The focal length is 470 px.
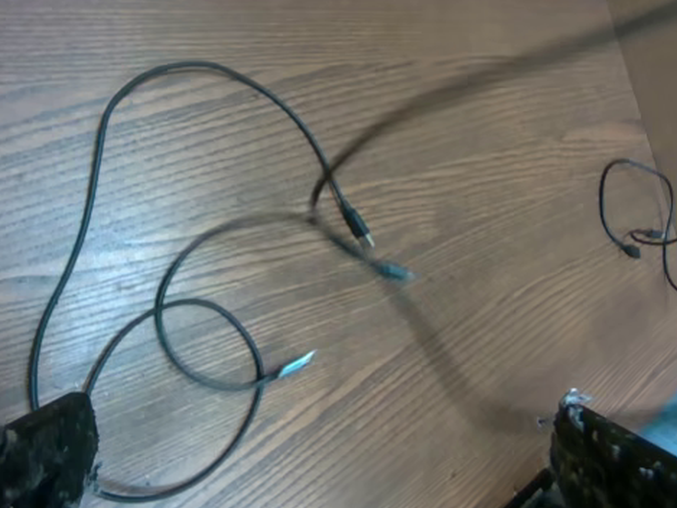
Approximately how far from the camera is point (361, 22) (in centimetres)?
48.8

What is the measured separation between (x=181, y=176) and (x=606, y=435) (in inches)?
13.46

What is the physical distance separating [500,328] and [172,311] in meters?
0.362

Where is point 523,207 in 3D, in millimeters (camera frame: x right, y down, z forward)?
(231, -59, 589)

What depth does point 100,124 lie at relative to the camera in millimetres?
337

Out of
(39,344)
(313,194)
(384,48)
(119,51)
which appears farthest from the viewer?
(384,48)

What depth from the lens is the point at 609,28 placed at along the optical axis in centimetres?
78.6

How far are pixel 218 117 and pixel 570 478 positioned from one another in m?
0.366

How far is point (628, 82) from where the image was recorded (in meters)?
0.793

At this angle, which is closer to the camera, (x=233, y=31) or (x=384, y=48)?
(x=233, y=31)

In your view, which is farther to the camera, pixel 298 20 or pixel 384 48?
pixel 384 48

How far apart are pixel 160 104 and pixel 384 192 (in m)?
0.221

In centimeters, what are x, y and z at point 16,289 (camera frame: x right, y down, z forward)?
(-20.7, 2.3, 29.5)

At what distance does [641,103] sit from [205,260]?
795 millimetres

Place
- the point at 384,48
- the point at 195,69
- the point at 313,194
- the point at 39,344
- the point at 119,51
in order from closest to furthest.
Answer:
the point at 39,344
the point at 119,51
the point at 195,69
the point at 313,194
the point at 384,48

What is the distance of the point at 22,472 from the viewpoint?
0.072 metres

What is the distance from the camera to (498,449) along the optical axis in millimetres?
505

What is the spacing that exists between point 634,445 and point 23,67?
39.0 centimetres

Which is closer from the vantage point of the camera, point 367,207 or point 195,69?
point 195,69

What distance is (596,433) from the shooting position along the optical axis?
0.269 feet

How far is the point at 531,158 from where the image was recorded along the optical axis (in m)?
0.613

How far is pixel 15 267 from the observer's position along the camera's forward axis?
0.296 m

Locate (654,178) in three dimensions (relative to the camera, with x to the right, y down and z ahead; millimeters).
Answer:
(533, -128, 794)
